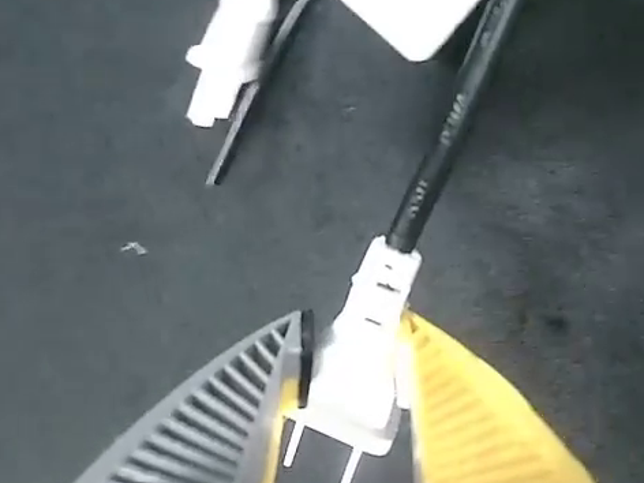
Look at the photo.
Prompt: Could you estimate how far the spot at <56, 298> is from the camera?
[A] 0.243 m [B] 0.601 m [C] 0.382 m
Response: A

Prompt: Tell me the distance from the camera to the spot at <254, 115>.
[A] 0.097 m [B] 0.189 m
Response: B

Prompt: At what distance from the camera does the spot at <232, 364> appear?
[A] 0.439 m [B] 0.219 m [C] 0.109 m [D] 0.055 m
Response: C

